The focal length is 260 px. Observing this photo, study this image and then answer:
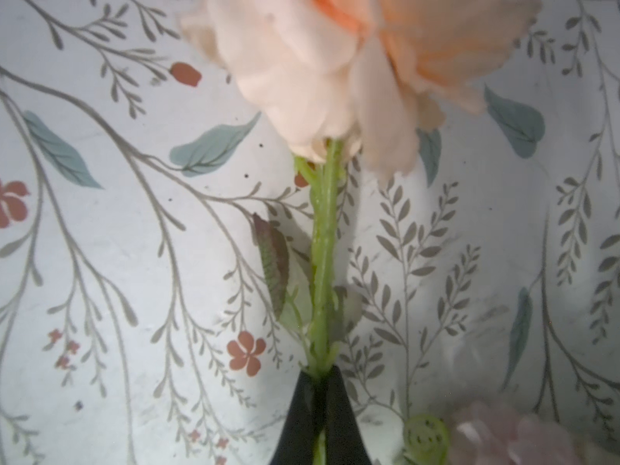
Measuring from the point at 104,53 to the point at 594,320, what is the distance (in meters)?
0.214

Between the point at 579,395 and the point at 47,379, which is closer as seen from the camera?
the point at 47,379

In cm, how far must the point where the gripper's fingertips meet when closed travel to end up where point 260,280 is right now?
4.0

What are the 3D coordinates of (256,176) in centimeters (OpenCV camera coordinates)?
(-1.9, -1.9, 9.4)

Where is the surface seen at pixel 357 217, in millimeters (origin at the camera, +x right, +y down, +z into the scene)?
(18, -5, 97)

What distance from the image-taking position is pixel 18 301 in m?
0.087

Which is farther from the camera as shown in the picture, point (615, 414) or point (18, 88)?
point (615, 414)

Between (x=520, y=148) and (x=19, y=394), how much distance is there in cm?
20.0

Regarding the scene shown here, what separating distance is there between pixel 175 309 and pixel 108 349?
0.025m

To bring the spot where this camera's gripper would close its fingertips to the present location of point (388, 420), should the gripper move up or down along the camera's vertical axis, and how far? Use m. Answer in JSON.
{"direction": "down", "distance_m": 0.018}

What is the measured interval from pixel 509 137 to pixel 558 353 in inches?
3.51

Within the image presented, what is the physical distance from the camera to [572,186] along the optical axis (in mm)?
107

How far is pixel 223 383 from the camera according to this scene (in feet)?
0.312

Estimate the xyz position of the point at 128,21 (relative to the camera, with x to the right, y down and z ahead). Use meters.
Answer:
(-0.060, -0.065, 0.087)

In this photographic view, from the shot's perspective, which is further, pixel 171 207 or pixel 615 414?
pixel 615 414

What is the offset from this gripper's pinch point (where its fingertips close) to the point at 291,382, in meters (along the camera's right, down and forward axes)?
(-0.009, 0.001, 0.003)

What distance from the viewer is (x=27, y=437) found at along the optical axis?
0.090 metres

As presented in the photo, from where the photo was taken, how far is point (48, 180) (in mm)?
87

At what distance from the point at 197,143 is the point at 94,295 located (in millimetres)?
59

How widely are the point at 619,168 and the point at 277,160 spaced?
146 mm

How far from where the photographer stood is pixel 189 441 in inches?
3.73

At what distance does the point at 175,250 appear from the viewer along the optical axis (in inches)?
3.61

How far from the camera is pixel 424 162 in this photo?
9.9 cm

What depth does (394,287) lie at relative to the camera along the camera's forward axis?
0.100 metres

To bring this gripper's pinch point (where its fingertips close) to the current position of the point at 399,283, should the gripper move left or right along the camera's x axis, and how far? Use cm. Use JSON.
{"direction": "right", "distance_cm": 3.3}
